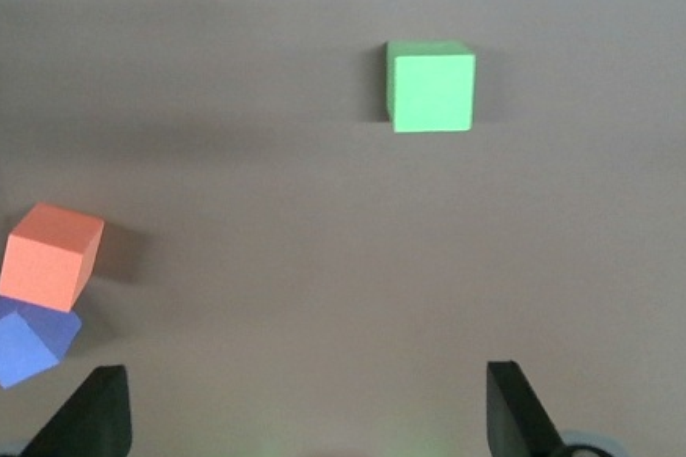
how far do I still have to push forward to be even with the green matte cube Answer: 31.2 centimetres
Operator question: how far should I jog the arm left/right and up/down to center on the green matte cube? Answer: Right: 7.6 centimetres, then up: 8.3 centimetres
